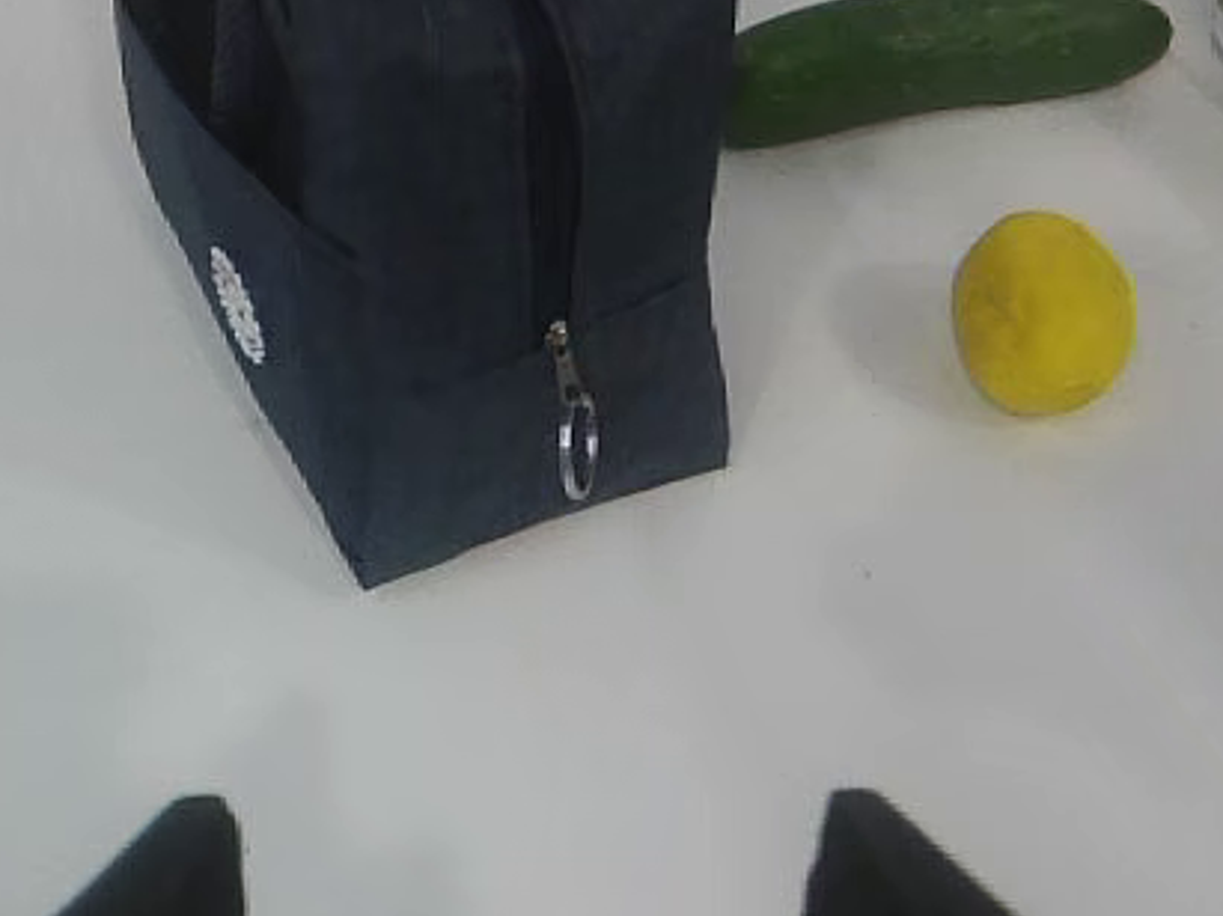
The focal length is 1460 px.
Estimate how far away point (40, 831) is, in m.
0.364
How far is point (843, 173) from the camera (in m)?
0.515
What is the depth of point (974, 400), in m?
0.449
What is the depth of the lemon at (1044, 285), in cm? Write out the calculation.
Physical size ≈ 6.2 cm
Endpoints: (1044, 212), (1044, 417)
Apparent size = 417 − 212 = 205 px
Depth = focal length × physical size / apparent size = 1460 × 6.2 / 205 = 44.2 cm
